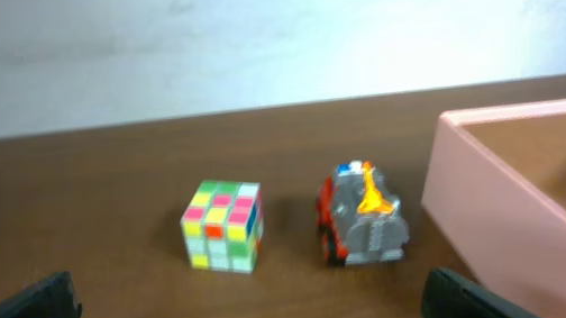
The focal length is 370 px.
distance from the spot at pixel x=189, y=296 to the spot at pixel x=211, y=118 (meters) = 0.353
distance from the spot at pixel x=427, y=305 to the spot at pixel x=42, y=237 (meters) = 0.400
distance from the spot at pixel x=493, y=262 to the spot at pixel x=356, y=125 (meters) = 0.302
the spot at pixel x=40, y=80 depth from viewpoint (meters) = 0.542
the spot at pixel x=356, y=125 range from camera (meters) = 0.554
distance camera to the spot at pixel x=211, y=118 (meters) = 0.599
